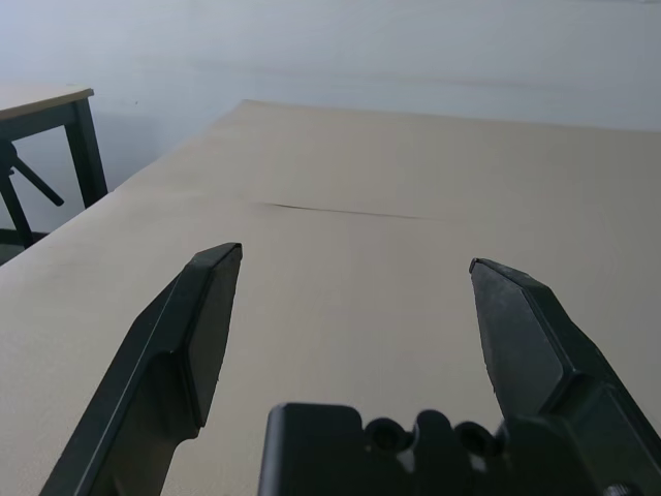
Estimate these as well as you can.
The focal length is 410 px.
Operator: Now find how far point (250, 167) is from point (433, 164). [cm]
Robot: 24.5 centimetres
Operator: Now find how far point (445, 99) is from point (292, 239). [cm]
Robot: 79.7 centimetres
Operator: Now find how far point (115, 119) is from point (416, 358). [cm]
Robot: 149.2 centimetres
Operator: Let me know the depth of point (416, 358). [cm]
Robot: 24.4 centimetres
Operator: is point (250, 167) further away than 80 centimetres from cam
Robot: no
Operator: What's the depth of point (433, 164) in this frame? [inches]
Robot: 21.7 inches
